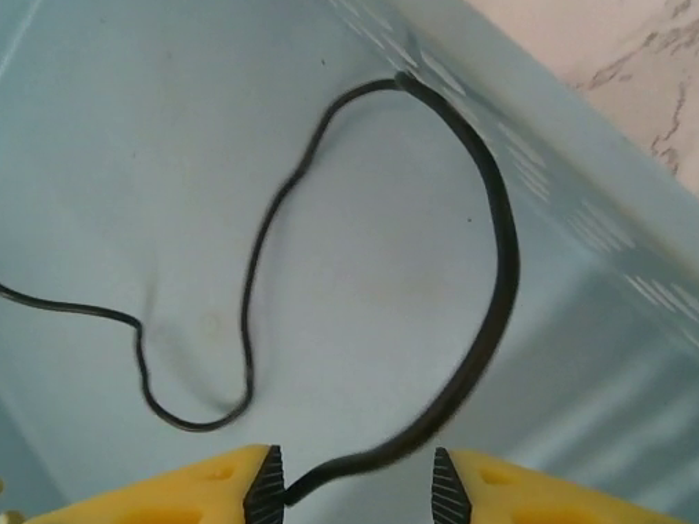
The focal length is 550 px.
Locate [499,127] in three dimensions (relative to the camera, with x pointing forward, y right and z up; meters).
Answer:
(0.076, 0.021, 0.019)

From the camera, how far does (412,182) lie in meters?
0.145

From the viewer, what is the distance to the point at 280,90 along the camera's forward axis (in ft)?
0.522

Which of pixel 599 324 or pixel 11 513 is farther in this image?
pixel 11 513

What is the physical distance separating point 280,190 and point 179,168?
1.48 inches

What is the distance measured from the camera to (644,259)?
0.231 ft

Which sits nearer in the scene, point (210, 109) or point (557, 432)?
point (557, 432)

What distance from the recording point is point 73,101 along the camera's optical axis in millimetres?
191

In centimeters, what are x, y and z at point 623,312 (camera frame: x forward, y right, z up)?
(12.6, 6.4, -1.2)

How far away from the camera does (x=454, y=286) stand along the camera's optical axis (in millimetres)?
142

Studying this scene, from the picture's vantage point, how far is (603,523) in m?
0.067

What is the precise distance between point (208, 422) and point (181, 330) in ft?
0.102

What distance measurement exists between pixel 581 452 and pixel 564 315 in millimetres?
34

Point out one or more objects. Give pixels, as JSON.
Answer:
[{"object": "loose black cable", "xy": [508, 261]}]

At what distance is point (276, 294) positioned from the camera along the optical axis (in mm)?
163

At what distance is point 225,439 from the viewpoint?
0.567 feet

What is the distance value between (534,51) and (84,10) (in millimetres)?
150

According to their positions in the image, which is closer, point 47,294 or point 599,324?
point 599,324
